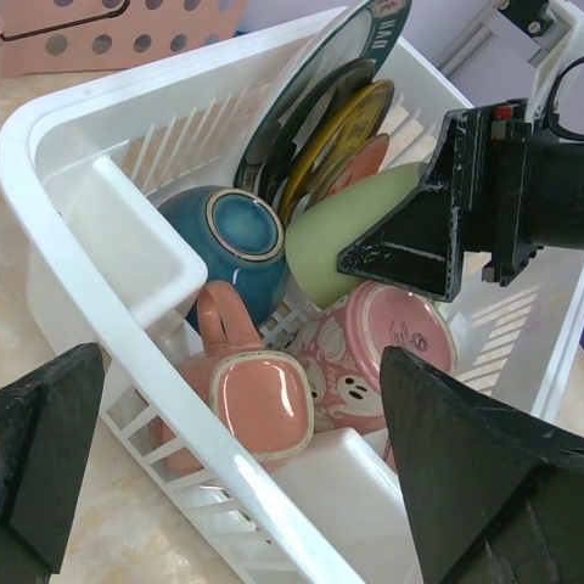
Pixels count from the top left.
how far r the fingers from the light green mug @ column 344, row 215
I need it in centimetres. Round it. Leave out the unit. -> 22
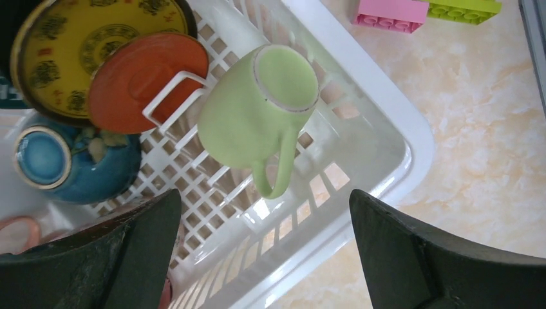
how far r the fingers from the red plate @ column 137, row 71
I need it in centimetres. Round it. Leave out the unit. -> 17
